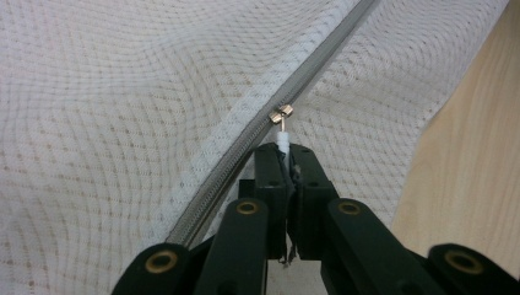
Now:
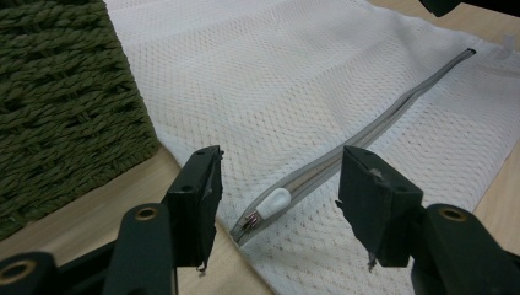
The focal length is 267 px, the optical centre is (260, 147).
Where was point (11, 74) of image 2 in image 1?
out of view
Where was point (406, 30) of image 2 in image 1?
out of view
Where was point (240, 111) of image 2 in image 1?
[96, 146]
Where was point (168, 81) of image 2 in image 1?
out of view
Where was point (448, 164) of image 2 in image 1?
[395, 183]
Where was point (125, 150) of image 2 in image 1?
out of view
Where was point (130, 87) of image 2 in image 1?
out of view
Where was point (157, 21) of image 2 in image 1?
out of view
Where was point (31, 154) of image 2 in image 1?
out of view
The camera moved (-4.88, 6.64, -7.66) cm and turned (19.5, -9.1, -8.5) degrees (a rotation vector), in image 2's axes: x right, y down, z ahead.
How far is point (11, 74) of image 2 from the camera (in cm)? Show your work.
In image 1: out of view, so can't triangulate
Depth: about 10.7 cm
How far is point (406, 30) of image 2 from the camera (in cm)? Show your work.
In image 1: out of view, so can't triangulate
Depth: about 33.8 cm
